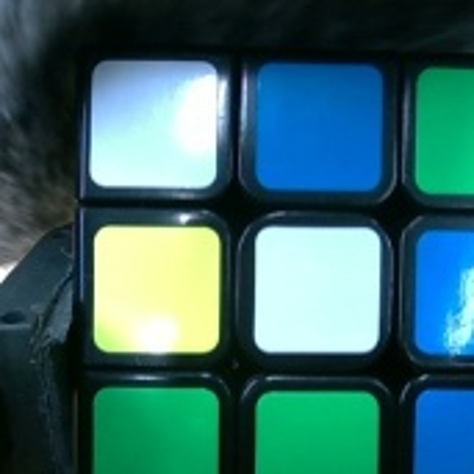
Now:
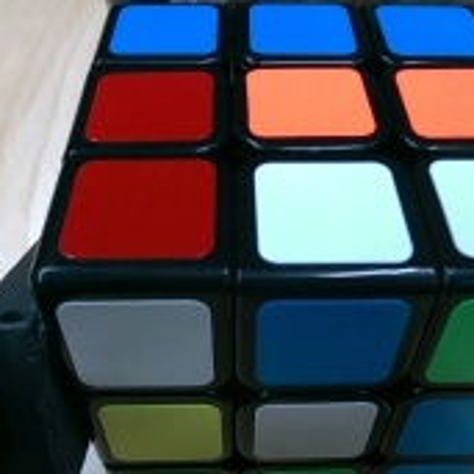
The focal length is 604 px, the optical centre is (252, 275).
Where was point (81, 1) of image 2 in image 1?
hidden
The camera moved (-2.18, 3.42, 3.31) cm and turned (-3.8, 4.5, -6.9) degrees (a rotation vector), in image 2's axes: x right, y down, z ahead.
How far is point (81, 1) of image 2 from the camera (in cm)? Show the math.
In image 1: hidden, so can't triangulate
Estimated depth: about 22.1 cm
